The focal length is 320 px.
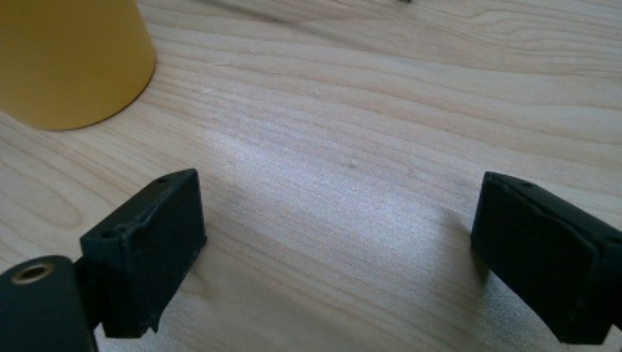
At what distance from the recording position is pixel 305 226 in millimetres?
102

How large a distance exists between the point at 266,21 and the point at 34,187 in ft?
0.366

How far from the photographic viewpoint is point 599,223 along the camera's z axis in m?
0.062

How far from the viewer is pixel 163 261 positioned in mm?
67

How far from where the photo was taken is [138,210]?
0.062m

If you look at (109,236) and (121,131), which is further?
(121,131)

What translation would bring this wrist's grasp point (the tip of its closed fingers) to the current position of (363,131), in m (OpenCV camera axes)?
(0.011, -0.023, 0.006)

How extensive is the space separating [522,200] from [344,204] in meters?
0.050

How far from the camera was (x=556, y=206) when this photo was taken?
0.068 m

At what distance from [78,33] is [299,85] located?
0.074 metres

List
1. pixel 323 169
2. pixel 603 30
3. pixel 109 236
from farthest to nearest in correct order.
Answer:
pixel 603 30
pixel 323 169
pixel 109 236

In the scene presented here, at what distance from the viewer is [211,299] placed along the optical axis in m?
0.092

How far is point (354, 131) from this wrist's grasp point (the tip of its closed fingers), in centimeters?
2.5

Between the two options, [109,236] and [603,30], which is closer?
[109,236]

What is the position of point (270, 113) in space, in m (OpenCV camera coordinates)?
(-0.015, -0.024, 0.122)

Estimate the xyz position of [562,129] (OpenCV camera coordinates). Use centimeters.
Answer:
(9.5, -1.7, 11.9)

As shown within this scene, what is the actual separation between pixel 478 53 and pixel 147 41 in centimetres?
13.8

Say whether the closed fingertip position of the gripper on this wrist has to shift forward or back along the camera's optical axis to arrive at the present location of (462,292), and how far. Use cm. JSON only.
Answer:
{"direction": "back", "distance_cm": 1.9}

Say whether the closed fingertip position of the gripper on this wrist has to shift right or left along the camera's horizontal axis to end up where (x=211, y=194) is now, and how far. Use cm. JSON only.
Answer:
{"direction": "left", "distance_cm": 4.2}

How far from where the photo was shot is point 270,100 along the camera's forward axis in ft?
0.411

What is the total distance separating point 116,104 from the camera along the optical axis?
0.391 ft

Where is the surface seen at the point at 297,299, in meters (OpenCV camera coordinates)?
(-0.004, 0.036, 0.092)

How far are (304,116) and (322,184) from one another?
0.029m

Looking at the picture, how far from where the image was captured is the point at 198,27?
14.4 cm

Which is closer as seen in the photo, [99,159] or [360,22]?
[99,159]

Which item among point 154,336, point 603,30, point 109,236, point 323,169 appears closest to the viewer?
point 109,236

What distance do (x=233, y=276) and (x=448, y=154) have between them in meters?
0.084
